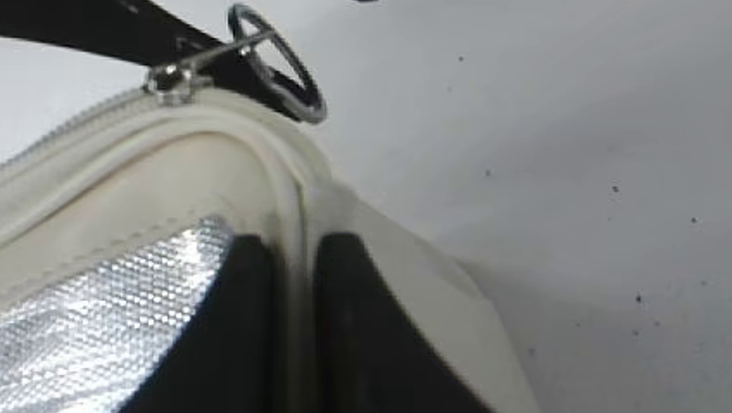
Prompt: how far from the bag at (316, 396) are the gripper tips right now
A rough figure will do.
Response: It's 3 cm.

